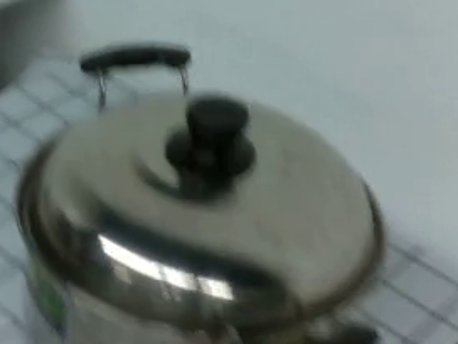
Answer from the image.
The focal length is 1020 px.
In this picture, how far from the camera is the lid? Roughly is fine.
roughly 574 millimetres
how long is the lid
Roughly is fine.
roughly 211 millimetres
